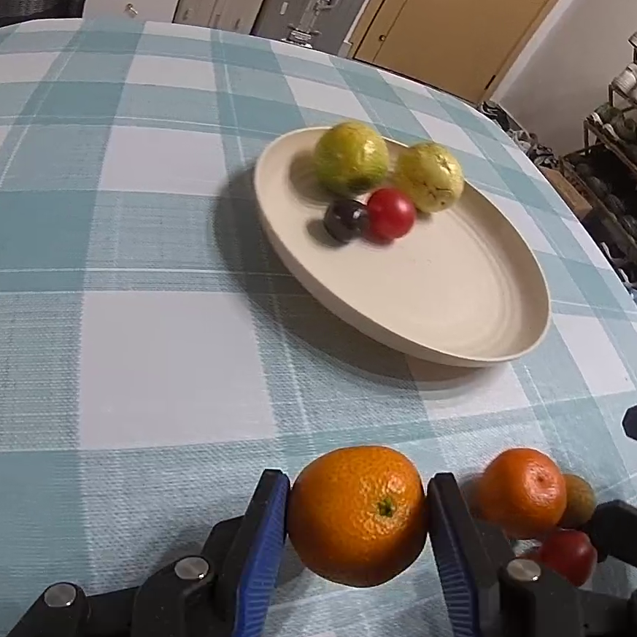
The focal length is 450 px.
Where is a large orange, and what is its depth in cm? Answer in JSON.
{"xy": [355, 520], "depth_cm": 10.7}
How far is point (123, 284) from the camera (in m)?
0.178
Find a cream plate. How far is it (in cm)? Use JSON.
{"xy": [457, 290], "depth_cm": 27.2}
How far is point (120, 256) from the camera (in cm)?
18.4
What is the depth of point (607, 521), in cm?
12.9
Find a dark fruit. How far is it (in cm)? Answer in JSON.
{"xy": [347, 217], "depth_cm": 23.5}
